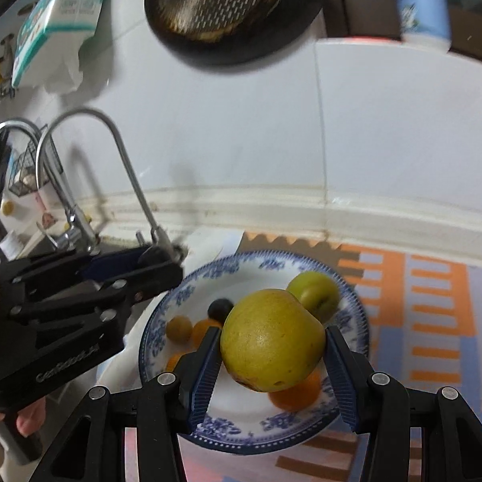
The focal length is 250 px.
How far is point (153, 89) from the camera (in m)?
0.259
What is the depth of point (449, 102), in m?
0.165
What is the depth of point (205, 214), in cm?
38.1
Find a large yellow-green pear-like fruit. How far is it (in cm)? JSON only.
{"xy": [273, 340], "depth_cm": 9.9}
